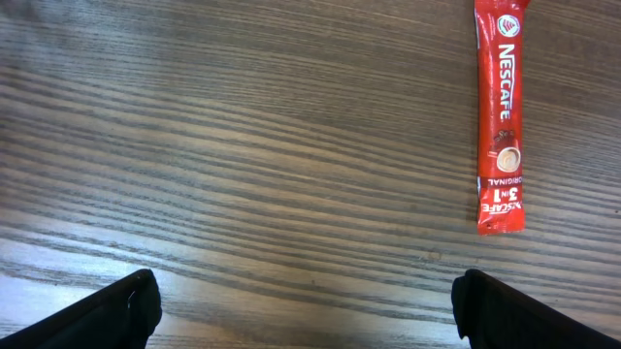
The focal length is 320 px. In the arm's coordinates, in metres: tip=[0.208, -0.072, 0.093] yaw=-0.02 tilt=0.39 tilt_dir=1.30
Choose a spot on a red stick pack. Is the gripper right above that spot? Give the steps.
Red stick pack: pixel (495, 90)
Going straight down, the gripper lands at: (292, 215)
Error right in the picture ≈ 0.127 m
Error up in the picture ≈ 0.081 m
Picture right, in the arm's axes = (cos(yaw), sin(yaw)) = (cos(-0.02), sin(-0.02)) = (1.000, -0.020)
Picture up, in the arm's axes = (-sin(yaw), cos(yaw)) = (0.020, 1.000)
Move = error right × picture right + error up × picture up = 0.127 × (1.000, -0.020) + 0.081 × (0.020, 1.000) = (0.129, 0.078) m
Goal = tip + move = (0.208, -0.072) + (0.129, 0.078) = (0.337, 0.006) m
Length of the move = √(0.129² + 0.078²) = 0.151 m
Lined up (within 0.02 m)? 0.151 ≥ 0.02, so no
